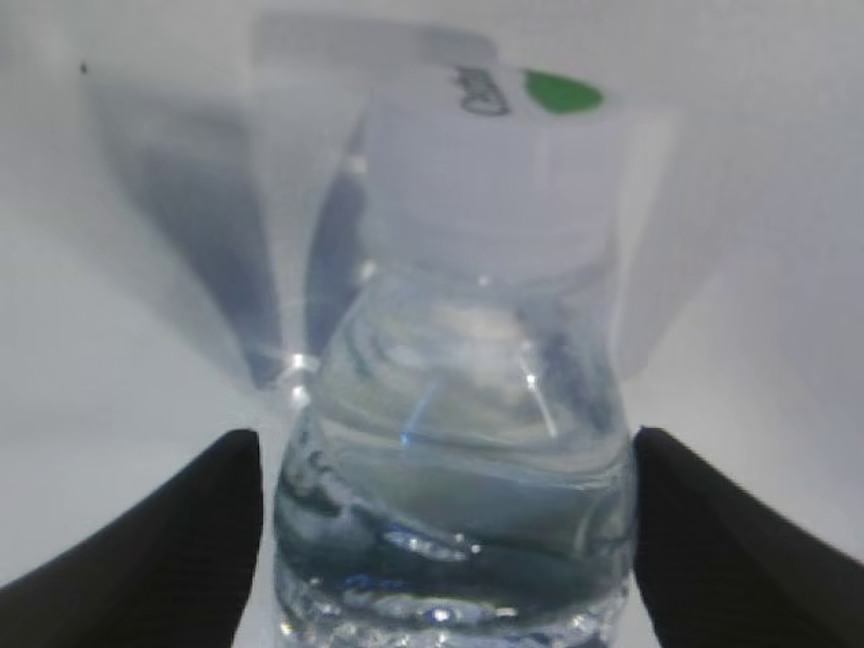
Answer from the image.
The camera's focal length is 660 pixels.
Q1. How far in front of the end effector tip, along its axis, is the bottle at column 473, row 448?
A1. ~0.010 meters

